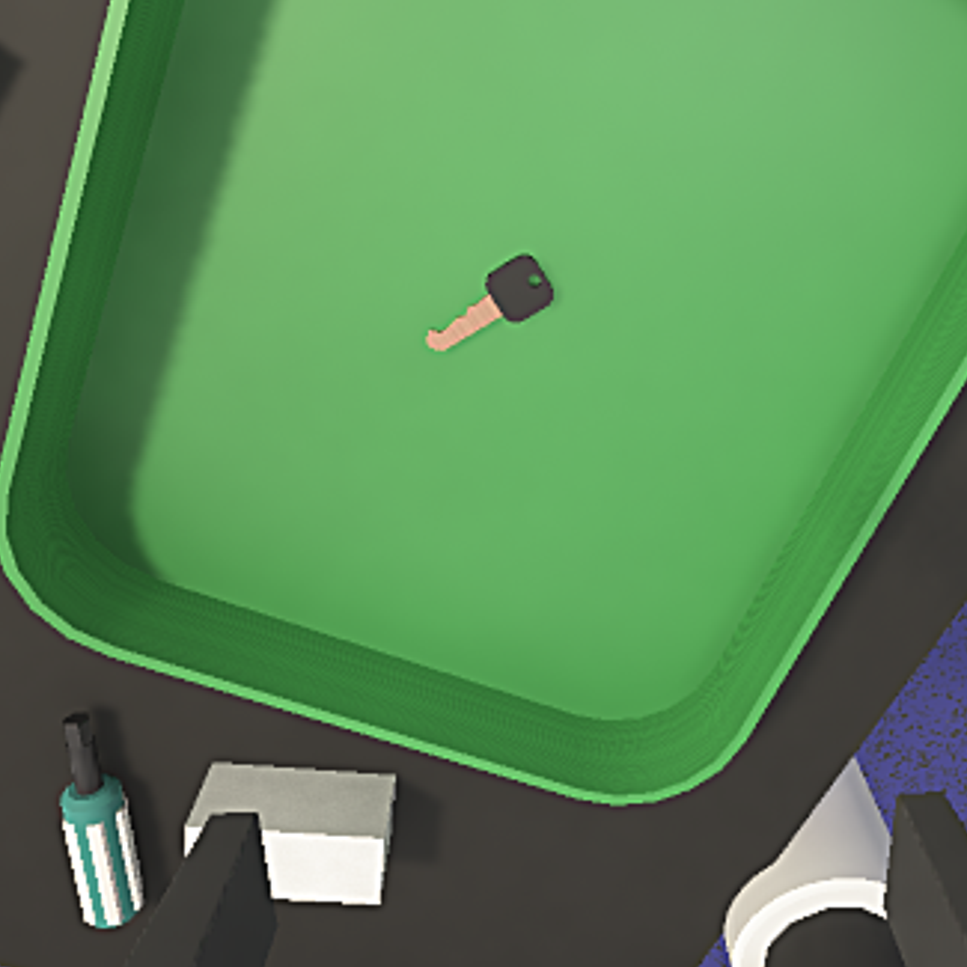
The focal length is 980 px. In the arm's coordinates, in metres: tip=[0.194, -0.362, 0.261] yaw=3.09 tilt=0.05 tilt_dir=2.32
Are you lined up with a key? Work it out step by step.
Key: pixel (501, 302)
Going straight down, the gripper lands at: (544, 289)
Gap right in the image ~ -0.014 m
Gap up in the image ~ -0.004 m
Image right, in the arm's axes = (cos(yaw), sin(yaw)) = (cos(3.09), sin(3.09)) = (-0.999, 0.052)
Image up, in the arm's axes = (-sin(yaw), cos(yaw)) = (-0.052, -0.999)
Move = gap right * image right + gap up * image up = -0.014 * (-0.999, 0.052) + (-0.004) * (-0.052, -0.999) = (0.014, 0.003) m
New position = tip + move = (0.194, -0.362) + (0.014, 0.003) = (0.208, -0.359) m
Length of the move = sqrt(0.014**2 + 0.003**2) = 0.014 m
Lined up (within 0.02 m)? 0.014 < 0.02, so yes
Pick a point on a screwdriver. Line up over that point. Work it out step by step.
Screwdriver: pixel (99, 834)
Going straight down, the gripper lands at: (544, 289)
Gap right in the image ~ -0.178 m
Gap up in the image ~ -0.205 m
Image right, in the arm's axes = (cos(yaw), sin(yaw)) = (cos(3.09), sin(3.09)) = (-0.999, 0.052)
Image up, in the arm's axes = (-sin(yaw), cos(yaw)) = (-0.052, -0.999)
Move = gap right * image right + gap up * image up = -0.178 * (-0.999, 0.052) + (-0.205) * (-0.052, -0.999) = (0.188, 0.196) m
New position = tip + move = (0.194, -0.362) + (0.188, 0.196) = (0.382, -0.166) m
Length of the move = sqrt(0.188**2 + 0.196**2) = 0.272 m
Lined up already (within 0.02 m)? 0.272 >= 0.02, so no
